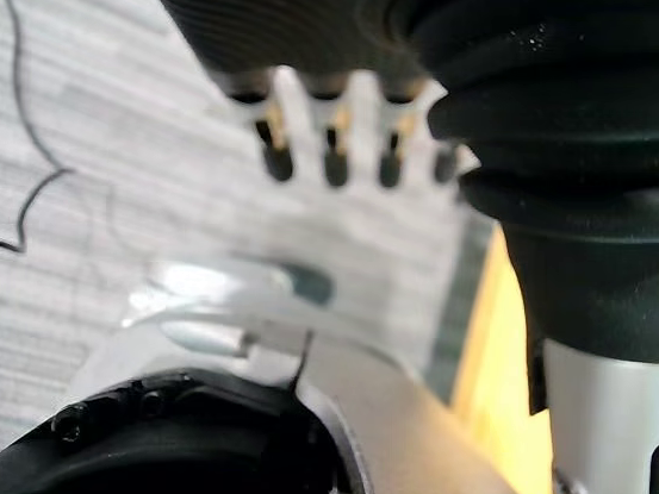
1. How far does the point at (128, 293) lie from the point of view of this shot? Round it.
It's 48 centimeters away.
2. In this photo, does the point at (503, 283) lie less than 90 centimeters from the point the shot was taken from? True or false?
True.
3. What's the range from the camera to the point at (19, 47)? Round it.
It's roughly 48 centimeters from the lens.
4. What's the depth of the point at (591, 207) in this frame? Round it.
About 5 centimeters.
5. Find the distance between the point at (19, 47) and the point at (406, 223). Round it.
The distance is about 58 centimeters.
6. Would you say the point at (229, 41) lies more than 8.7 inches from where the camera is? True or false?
False.
